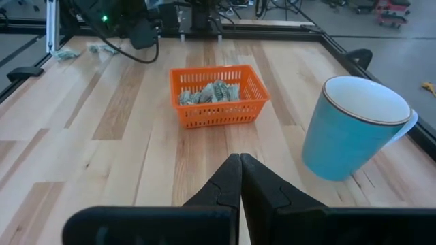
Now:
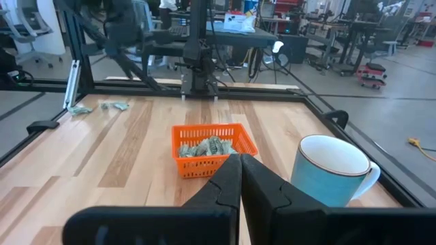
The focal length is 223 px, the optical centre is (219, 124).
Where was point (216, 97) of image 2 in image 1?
[220, 36]
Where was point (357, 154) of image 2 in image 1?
[397, 99]
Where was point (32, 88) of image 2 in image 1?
[10, 30]
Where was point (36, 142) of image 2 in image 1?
[20, 91]
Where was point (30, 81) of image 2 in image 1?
[5, 21]
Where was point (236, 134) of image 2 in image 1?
[244, 77]
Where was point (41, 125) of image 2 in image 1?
[23, 72]
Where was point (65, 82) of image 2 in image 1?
[44, 22]
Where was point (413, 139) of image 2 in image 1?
[428, 83]
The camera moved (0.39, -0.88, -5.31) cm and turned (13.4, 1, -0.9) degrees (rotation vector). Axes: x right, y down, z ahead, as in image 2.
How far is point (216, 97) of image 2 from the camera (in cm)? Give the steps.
Match in image 1: (220, 36)
Lens distortion: small
Without the rotation = (220, 36) rotated by (-13.4, -1, 0.9) degrees = (217, 92)
Disparity in y = 92 - 97 = -5 px, too small to triangulate
Depth ≈ 72.4 cm
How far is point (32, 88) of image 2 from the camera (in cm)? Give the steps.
Match in image 1: (10, 30)
Lens distortion: small
Without the rotation = (10, 30) rotated by (-13.4, -1, 0.9) degrees = (18, 83)
Disparity in x = 18 - 32 = -14 px
Pixels from centre = 18 - 219 = -201 px
Depth = (focal length · move right - pixels from centre · move ahead) / disparity = (223 · 0.39 - (-201) · (-5.31)) / (-14) = (86.97 - 1067.31) / (-14) = -980.34 / (-14) = 70.0 cm
